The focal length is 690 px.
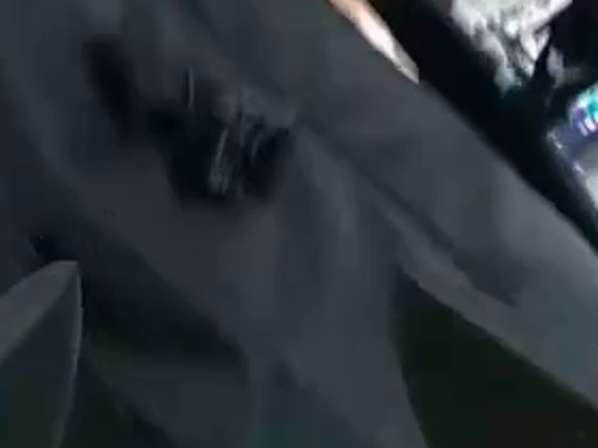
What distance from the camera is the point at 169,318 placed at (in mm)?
163

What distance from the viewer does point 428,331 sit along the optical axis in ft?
0.33

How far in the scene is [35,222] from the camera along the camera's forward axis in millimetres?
158

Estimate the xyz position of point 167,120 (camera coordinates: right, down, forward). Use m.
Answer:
(-0.035, -0.027, 0.180)

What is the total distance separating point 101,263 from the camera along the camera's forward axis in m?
0.16

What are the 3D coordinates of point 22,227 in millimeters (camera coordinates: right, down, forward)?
(-66, 1, 158)

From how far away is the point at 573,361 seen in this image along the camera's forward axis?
0.263 ft

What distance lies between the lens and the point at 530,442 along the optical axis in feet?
0.26

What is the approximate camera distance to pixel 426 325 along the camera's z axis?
0.10 meters

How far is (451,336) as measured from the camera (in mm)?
93

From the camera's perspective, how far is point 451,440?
0.10m
